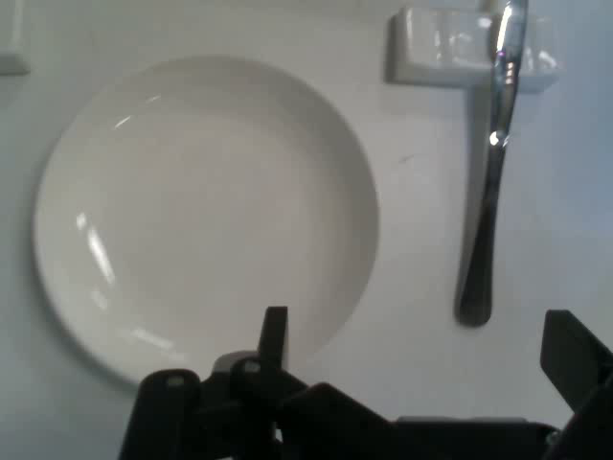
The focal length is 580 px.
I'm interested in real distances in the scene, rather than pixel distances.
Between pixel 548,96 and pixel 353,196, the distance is 0.15 meters.
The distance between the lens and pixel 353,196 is 0.32 meters.
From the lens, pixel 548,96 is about 0.36 meters away.
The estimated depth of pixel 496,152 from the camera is 0.35 meters.
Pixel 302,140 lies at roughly 0.33 meters from the camera.
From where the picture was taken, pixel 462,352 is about 0.33 meters away.
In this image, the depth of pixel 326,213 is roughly 0.33 meters.
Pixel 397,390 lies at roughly 0.33 meters from the camera.
